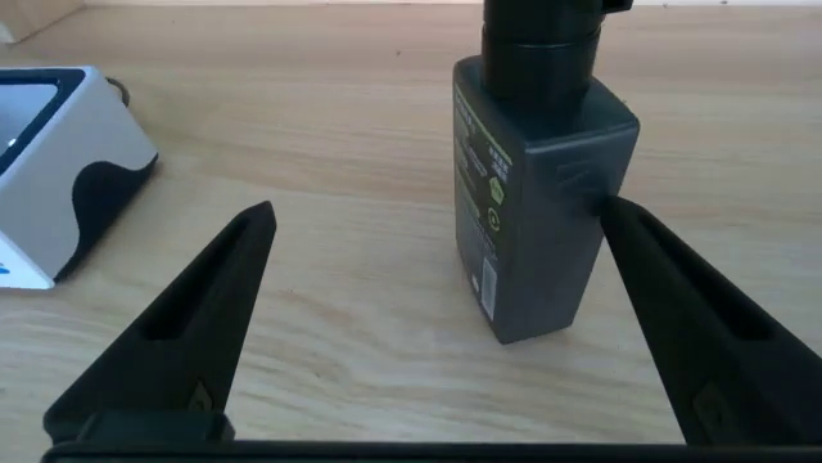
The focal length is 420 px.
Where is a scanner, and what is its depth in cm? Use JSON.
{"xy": [58, 167], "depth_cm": 21.0}
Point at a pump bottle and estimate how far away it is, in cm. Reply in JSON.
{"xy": [540, 193], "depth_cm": 10.9}
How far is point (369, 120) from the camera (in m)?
0.29
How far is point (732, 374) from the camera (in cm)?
7.0
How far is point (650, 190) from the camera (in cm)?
22.5
